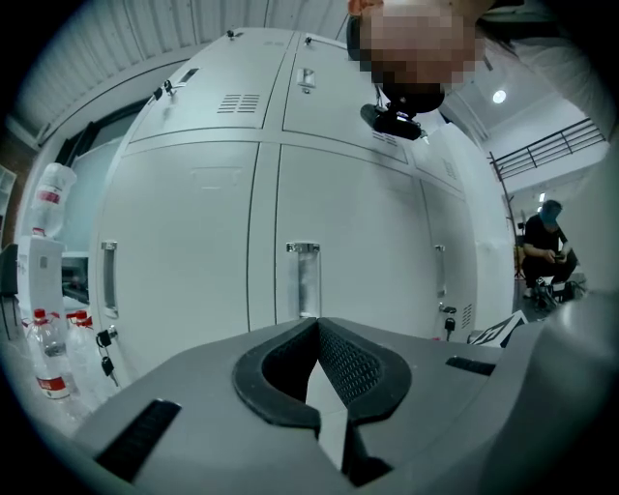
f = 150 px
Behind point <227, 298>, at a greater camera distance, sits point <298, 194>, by 1.6 in.
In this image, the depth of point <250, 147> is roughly 6.7 in.
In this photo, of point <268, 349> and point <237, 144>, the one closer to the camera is point <268, 349>.
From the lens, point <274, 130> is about 7.3 in away.
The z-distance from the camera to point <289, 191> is 7.0 in.
